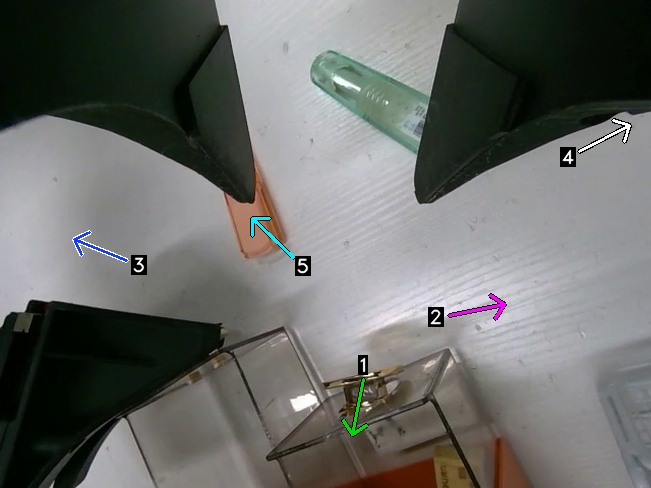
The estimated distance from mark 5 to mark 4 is 0.192 m.
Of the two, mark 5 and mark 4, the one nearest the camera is mark 4.
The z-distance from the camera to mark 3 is 0.326 m.
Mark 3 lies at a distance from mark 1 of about 0.267 m.
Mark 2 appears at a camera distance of 0.196 m.
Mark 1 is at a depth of 0.232 m.
